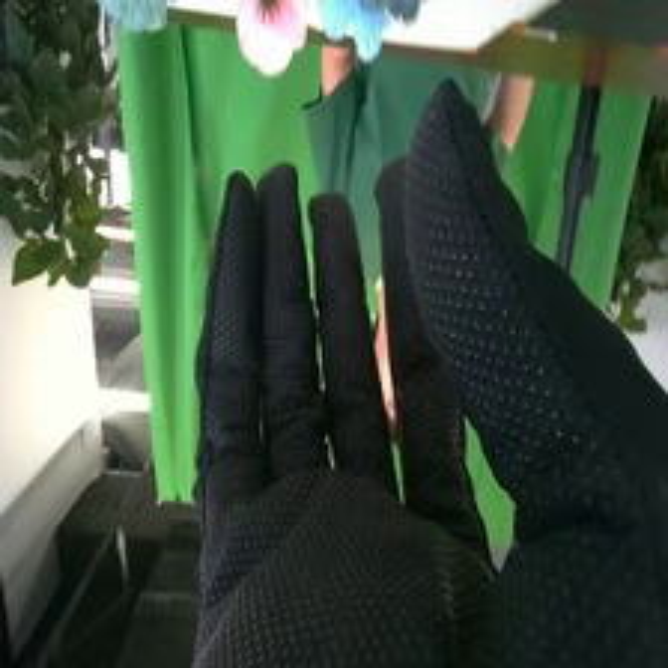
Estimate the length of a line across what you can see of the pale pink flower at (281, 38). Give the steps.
True span: about 4.4 cm
Edges: (240, 38), (305, 38)
Apparent span = 305 - 240 = 65 px
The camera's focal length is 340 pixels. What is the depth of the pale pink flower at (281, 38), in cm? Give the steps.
Distance from the camera = focal length * true span / apparent span = 340 * 4.4 / 65 = 23.0 cm
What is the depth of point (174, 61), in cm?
122.9
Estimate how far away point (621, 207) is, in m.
1.284
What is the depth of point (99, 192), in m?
2.626
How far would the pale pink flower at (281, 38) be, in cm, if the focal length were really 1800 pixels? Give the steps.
Distance from the camera = focal length * true span / apparent span = 1800 * 4.4 / 65 = 121.8 cm
